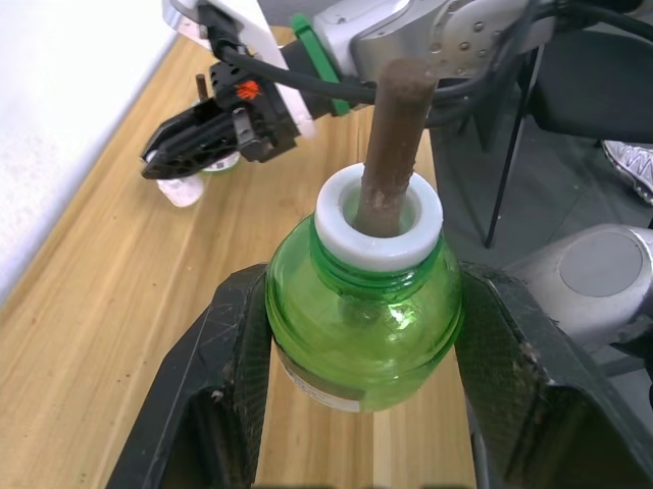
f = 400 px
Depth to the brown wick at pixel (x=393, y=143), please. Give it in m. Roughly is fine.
0.06 m
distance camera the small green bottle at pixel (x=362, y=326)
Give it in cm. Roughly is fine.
7 cm
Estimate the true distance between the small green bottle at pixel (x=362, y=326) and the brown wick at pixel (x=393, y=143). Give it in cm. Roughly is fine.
3 cm
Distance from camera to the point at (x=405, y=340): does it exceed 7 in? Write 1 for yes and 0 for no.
0
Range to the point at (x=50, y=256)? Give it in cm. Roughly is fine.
28 cm
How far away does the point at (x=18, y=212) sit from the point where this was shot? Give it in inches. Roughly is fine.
10 in
